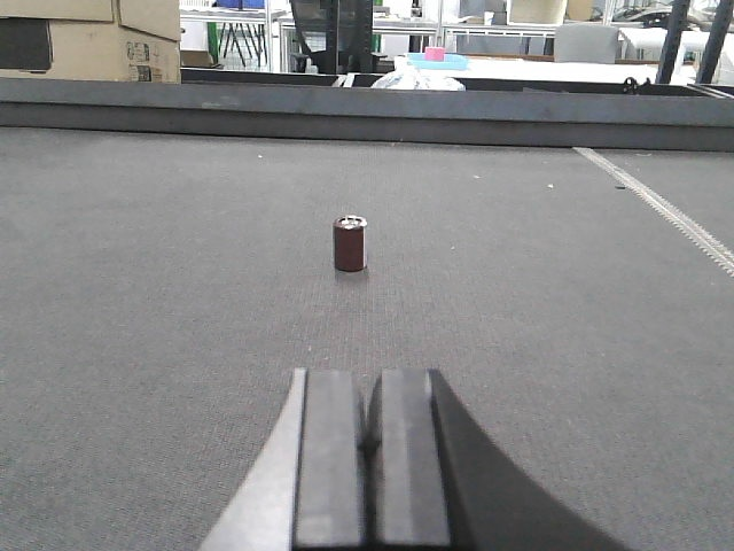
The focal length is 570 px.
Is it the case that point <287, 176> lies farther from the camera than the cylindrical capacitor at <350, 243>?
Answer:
yes
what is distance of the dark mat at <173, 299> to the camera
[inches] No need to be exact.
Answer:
approx. 17 in
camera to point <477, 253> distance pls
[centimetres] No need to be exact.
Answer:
approx. 55 cm
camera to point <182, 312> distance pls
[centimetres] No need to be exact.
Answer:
approx. 43 cm
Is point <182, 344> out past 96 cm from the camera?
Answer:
no
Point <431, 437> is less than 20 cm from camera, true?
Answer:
yes
